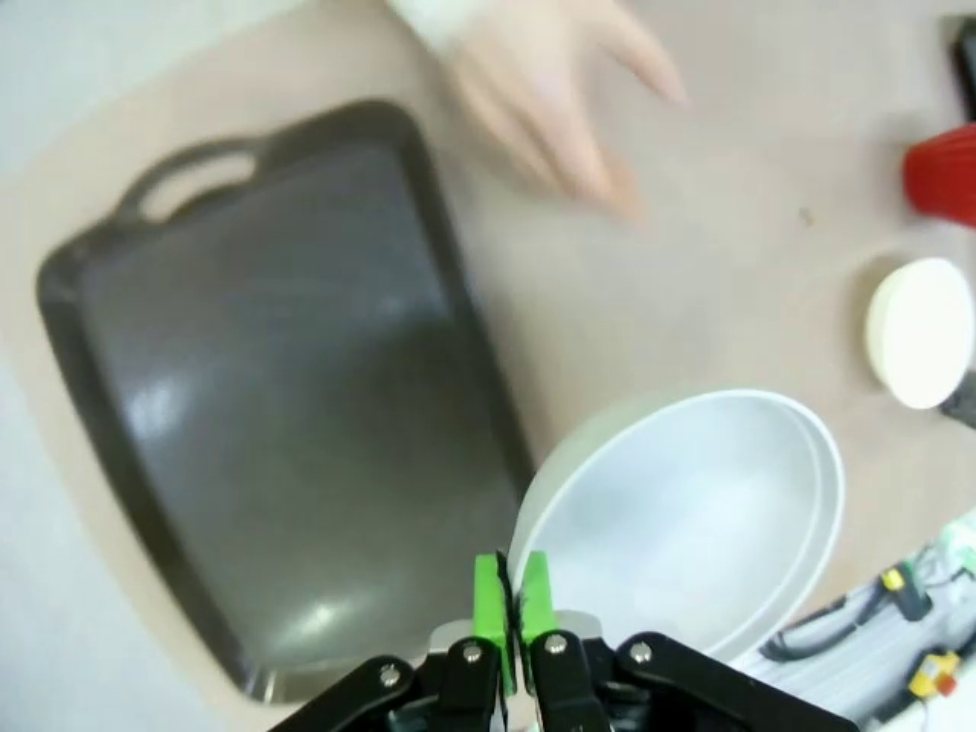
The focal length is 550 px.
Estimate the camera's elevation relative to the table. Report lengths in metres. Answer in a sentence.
It's 0.337 m up.
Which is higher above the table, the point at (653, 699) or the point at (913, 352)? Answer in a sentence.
The point at (653, 699) is higher.
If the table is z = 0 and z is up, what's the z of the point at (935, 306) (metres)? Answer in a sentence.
It's 0.051 m up.
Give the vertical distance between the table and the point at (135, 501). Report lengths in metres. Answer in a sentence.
It's 0.018 m up.
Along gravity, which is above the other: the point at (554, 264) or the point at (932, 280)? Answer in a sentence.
It's the point at (932, 280).
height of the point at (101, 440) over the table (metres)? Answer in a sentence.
Its height is 0.020 m.
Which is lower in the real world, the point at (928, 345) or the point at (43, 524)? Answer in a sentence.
The point at (43, 524) is lower.
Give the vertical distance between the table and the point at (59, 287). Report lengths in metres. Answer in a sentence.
It's 0.015 m up.
